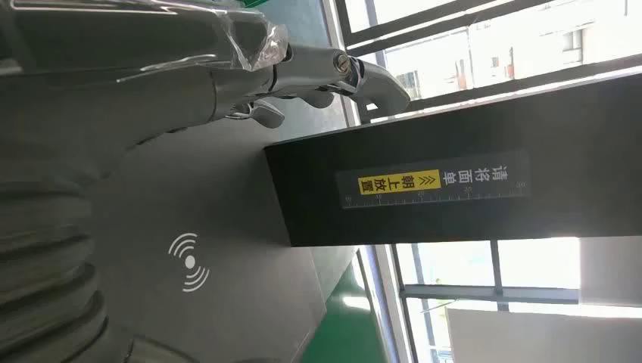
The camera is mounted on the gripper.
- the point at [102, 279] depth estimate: 22.3 cm
